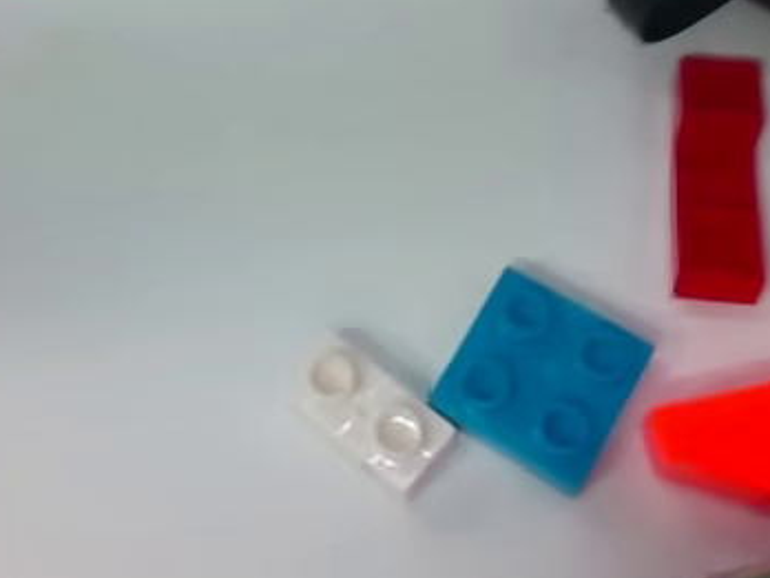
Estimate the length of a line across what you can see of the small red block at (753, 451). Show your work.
Real size ≈ 2.0 cm
Edge pixels: (740, 391), (766, 507)
Size in pixels = √((766 - 740)² + (507 - 391)²) = 119 px
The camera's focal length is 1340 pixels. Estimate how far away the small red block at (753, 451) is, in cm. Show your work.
Depth = focal length · real size / size in pixels = 1340 · 2.0 / 119 = 22.5 cm
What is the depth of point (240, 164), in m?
0.274
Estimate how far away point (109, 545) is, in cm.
24.8
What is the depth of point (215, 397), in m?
0.256
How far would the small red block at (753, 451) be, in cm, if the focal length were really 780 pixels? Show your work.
Depth = focal length · real size / size in pixels = 780 · 2.0 / 119 = 13.1 cm
